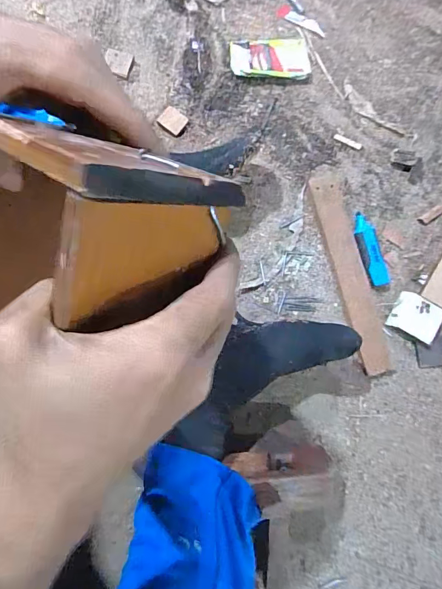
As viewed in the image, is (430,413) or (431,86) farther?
(431,86)

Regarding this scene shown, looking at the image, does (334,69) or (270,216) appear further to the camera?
(334,69)

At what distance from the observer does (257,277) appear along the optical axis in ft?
1.730

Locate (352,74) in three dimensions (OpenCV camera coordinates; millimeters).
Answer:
(186, -324, 614)

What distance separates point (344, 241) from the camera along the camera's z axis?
0.550 metres

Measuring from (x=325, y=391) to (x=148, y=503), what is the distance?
0.259 m

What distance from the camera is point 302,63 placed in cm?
59.3

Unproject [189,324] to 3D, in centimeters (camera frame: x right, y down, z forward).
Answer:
(-1.5, 1.3, 16.1)

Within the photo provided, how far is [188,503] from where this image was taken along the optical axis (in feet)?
1.245

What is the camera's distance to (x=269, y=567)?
0.456m

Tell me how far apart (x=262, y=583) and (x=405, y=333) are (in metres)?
0.350

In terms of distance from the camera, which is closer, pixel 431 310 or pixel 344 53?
pixel 431 310

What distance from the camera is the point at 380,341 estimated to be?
53.7 cm

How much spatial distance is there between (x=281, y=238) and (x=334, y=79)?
264 millimetres

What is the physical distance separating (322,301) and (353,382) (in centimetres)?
11.1

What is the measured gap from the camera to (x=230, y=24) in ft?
1.978

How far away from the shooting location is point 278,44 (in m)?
0.593

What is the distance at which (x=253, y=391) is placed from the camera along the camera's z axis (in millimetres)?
438

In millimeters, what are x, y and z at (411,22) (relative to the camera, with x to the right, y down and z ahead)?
(281, -414, 650)

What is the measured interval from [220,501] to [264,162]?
0.431 meters

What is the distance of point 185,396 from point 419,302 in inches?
18.27
